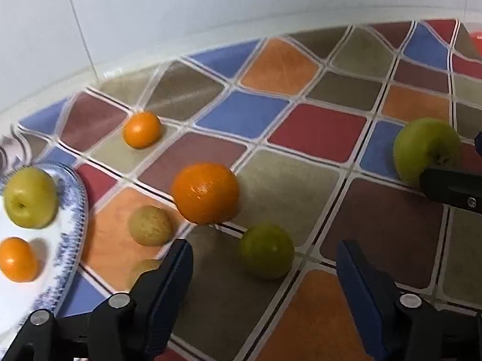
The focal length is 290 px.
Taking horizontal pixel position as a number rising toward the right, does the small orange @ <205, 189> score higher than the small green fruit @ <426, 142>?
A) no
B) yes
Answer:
A
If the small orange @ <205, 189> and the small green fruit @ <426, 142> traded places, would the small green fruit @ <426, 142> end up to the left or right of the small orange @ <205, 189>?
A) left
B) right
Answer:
A
